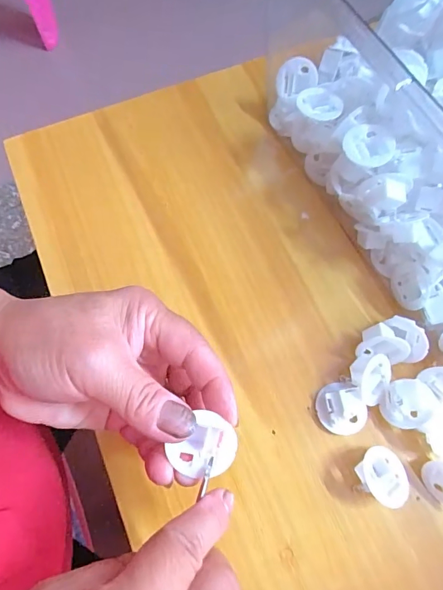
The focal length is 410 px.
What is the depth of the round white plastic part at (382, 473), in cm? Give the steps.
Edges: (362, 458), (409, 496)
Actual size ≈ 3.7 cm
Apparent size = √((409 - 362)² + (496 - 458)²) = 60 px
Distance = focal length · actual size / apparent size = 410 · 3.7 / 60 = 25.3 cm
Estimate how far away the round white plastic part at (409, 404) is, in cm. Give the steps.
Edges: (379, 404), (439, 404)
Actual size ≈ 3.8 cm
Apparent size = 439 - 379 = 60 px
Distance = focal length · actual size / apparent size = 410 · 3.8 / 60 = 26.0 cm
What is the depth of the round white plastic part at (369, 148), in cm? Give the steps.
Edges: (342, 146), (396, 146)
Actual size ≈ 3.5 cm
Apparent size = 396 - 342 = 54 px
Distance = focal length · actual size / apparent size = 410 · 3.5 / 54 = 26.6 cm
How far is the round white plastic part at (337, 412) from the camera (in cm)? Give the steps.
Edges: (314, 409), (367, 409)
Actual size ≈ 3.4 cm
Apparent size = 367 - 314 = 53 px
Distance = focal length · actual size / apparent size = 410 · 3.4 / 53 = 26.3 cm
